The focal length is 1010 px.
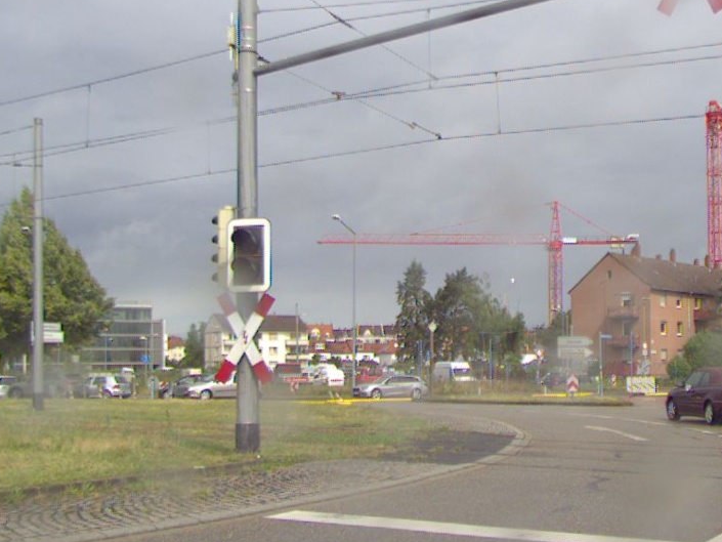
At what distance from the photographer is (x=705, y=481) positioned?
1147cm

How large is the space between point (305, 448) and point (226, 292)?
7.94 ft

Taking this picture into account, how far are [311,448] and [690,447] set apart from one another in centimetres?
604

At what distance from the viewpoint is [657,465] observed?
512 inches

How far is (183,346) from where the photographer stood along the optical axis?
46.3 ft

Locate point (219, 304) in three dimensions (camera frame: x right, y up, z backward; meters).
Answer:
(-1.97, -0.47, -14.31)

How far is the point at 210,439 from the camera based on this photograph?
16183mm

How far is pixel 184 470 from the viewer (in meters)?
11.7

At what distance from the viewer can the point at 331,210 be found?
558 inches

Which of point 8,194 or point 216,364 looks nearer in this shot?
point 216,364

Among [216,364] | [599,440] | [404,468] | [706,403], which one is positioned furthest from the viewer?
[706,403]

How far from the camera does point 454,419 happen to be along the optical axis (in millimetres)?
20629

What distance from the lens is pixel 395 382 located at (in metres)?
57.9

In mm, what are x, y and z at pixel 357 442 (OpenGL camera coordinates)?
(-36, -2615, -15913)

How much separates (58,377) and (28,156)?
20.7 m

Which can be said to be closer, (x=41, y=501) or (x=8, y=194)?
(x=41, y=501)

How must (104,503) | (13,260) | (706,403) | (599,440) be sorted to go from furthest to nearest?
1. (13,260)
2. (706,403)
3. (599,440)
4. (104,503)

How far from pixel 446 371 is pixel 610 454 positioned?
53.4 meters

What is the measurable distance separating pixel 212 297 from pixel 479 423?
7.92m

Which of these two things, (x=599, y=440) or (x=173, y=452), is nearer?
(x=173, y=452)

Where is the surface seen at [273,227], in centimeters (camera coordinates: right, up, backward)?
(-120, 56, -1425)

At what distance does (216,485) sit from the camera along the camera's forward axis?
10.6 meters

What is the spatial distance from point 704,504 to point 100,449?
770 centimetres
